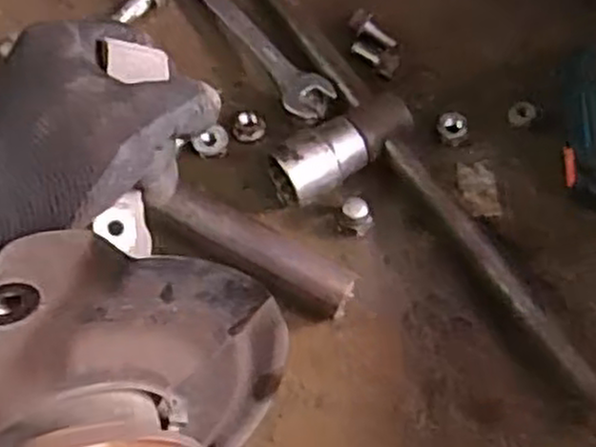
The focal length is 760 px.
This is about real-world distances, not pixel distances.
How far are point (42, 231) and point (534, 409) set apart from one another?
30.4cm

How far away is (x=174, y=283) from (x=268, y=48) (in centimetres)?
27.4

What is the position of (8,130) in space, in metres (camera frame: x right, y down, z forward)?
(-0.108, -0.035, 0.287)

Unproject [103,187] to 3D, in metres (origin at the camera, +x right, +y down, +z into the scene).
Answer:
(-0.075, -0.014, 0.297)

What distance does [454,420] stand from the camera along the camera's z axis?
1.483 feet

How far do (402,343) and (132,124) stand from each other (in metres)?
0.250

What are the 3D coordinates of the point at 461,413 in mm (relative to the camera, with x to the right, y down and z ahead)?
(98, 114, 453)

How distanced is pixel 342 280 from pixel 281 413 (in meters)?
0.090

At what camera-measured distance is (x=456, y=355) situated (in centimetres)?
46.8

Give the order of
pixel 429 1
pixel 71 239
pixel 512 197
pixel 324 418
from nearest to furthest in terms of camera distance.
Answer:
pixel 71 239 < pixel 324 418 < pixel 512 197 < pixel 429 1

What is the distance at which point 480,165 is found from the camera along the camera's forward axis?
1.694ft

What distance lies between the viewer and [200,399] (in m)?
0.387

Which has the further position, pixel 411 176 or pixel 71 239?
pixel 411 176

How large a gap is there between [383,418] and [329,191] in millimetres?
149

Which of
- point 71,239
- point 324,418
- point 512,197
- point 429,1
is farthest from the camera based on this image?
point 429,1

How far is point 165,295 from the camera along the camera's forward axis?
1.049ft

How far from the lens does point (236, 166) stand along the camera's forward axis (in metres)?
0.529

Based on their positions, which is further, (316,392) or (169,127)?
(316,392)

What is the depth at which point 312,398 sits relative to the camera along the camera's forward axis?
46.7cm

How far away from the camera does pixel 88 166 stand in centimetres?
29.0

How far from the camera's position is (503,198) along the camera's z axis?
509 millimetres

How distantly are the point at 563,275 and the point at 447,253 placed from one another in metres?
0.076

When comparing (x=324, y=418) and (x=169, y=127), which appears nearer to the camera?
(x=169, y=127)
